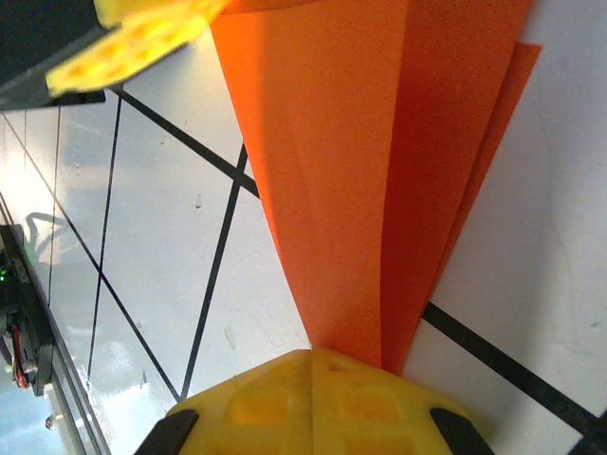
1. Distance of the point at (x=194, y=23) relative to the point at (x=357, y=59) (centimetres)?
approx 5.6 cm
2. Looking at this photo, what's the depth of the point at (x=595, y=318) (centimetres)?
Its depth is about 5.6 cm.
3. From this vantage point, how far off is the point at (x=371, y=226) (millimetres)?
Roughly 81 mm.
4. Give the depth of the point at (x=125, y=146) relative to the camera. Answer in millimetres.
The camera is 174 mm from the point at (x=125, y=146).
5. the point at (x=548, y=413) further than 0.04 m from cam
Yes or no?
yes
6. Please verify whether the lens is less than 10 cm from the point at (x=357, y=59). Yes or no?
yes
